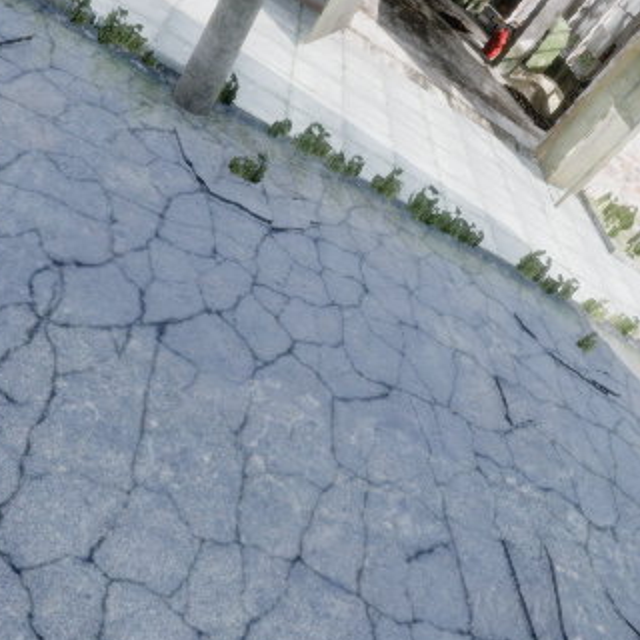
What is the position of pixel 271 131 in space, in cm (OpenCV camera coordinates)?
(-63, -255, 867)

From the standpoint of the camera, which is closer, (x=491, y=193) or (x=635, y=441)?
(x=635, y=441)

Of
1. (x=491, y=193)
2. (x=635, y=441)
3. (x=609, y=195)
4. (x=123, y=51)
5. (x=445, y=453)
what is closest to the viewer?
(x=445, y=453)

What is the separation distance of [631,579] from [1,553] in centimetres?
592

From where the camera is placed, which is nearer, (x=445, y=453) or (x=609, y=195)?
(x=445, y=453)

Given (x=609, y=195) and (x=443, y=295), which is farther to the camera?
(x=609, y=195)

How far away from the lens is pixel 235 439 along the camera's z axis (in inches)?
197

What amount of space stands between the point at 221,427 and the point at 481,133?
1164 cm

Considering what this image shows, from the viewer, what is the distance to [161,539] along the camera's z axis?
4.17 meters

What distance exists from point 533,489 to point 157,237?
15.0 ft

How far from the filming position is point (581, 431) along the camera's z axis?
7973mm

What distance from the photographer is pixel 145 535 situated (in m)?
4.13

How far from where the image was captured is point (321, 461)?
5.32 metres

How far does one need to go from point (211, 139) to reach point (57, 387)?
13.9 ft

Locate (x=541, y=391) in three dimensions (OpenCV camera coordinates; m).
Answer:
(2.87, 0.92, 8.09)

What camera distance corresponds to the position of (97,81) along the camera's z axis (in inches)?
286

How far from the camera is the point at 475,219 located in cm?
1075

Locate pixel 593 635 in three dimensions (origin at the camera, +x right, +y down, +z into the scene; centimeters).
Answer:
(245, 281, 559)

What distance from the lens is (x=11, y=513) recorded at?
380cm

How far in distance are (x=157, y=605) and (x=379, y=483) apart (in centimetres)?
221

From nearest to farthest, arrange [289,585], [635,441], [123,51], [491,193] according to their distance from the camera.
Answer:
1. [289,585]
2. [123,51]
3. [635,441]
4. [491,193]

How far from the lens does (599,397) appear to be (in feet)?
29.1

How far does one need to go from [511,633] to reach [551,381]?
3987 mm
